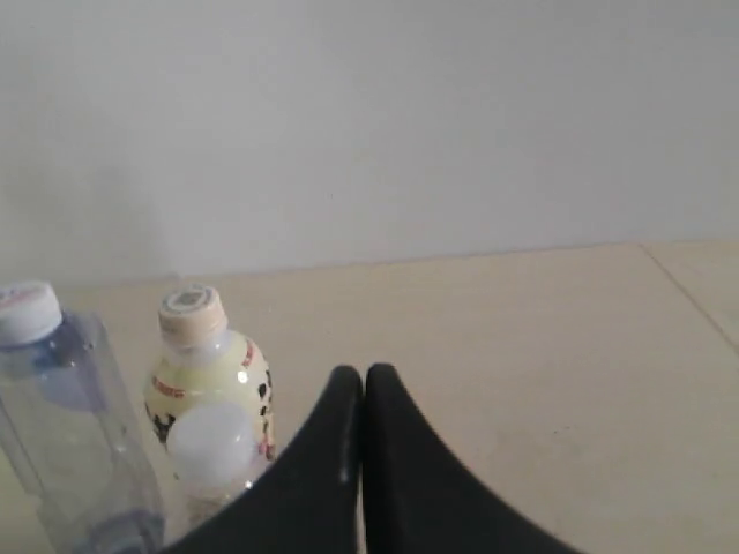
(1) move needed by the fingertips to reach the bluish-purple bottle @ 58,416, gripper frame
Solution: Left: 147mm; down: 98mm; forward: 132mm.
